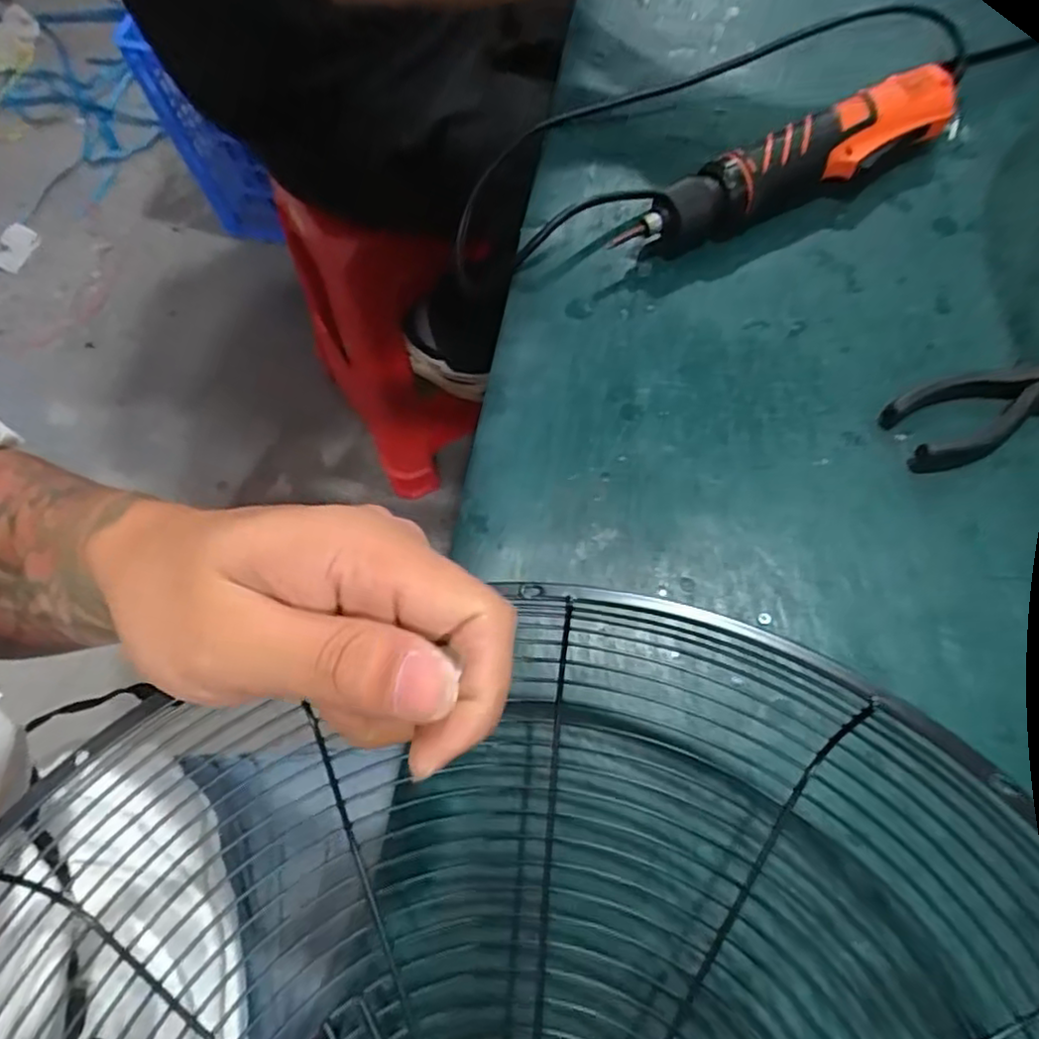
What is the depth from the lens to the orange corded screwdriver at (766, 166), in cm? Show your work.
Opposite edges: (612, 245), (957, 85)
Real size across the view ≈ 25.9 cm
Size in the image = √((957 − 612)² + (245 − 85)²) = 380 px
Focal length ≈ 690 px
Depth = focal length × real size ÷ size in the image = 690 × 25.9 ÷ 380 = 47.0 cm
